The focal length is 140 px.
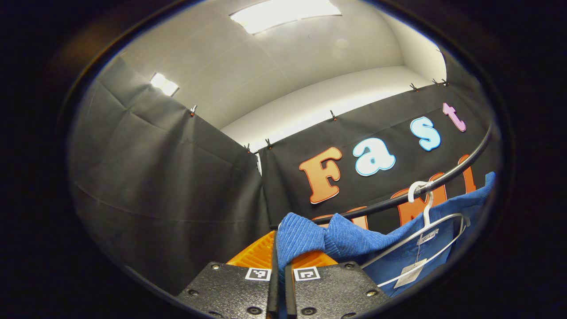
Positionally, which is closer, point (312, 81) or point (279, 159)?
point (279, 159)

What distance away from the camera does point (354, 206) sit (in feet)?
1.993

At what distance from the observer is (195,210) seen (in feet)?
1.471

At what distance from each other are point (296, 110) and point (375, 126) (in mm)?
1177

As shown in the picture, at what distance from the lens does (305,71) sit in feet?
5.118

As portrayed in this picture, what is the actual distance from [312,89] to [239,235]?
6.780 feet

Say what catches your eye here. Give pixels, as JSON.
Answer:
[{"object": "ceiling light", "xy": [284, 10]}, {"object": "blue corduroy jacket", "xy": [354, 241]}]

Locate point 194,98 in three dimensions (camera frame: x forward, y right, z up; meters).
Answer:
(1.521, -1.248, 1.012)

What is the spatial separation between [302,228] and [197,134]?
28.19 inches

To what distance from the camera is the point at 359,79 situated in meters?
1.402

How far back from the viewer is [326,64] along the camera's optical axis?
1435 millimetres

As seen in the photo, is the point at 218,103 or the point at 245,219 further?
the point at 218,103

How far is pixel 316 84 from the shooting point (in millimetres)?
1755

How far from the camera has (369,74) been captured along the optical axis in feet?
4.413

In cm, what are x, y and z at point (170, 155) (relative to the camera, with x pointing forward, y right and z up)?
(43.6, -44.8, 2.9)

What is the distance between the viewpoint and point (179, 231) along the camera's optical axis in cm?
33.6

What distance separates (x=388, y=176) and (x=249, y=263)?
746 mm

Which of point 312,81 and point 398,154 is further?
point 312,81
